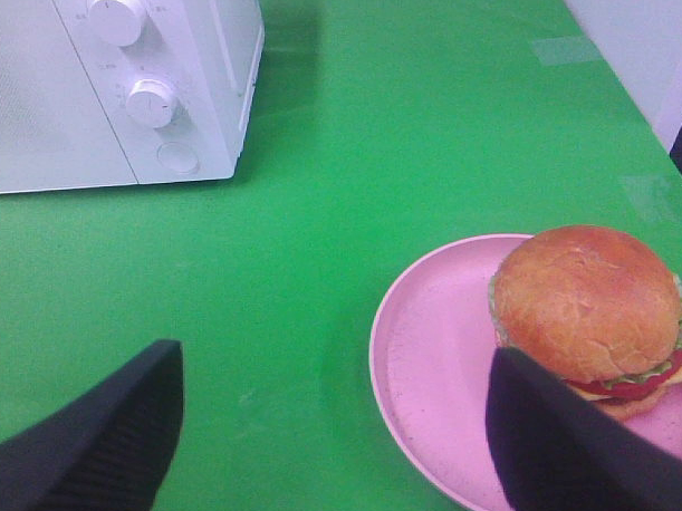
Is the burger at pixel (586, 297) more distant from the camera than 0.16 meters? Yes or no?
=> Yes
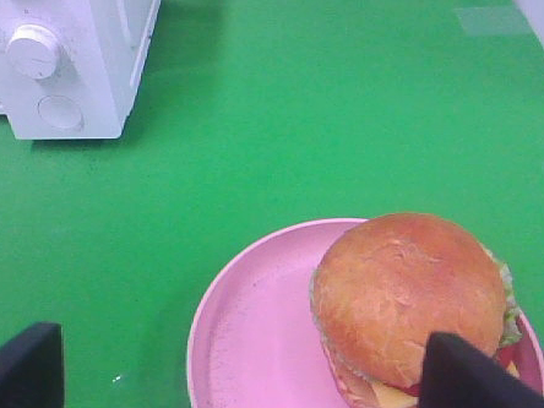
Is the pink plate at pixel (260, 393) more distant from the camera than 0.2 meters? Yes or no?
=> Yes
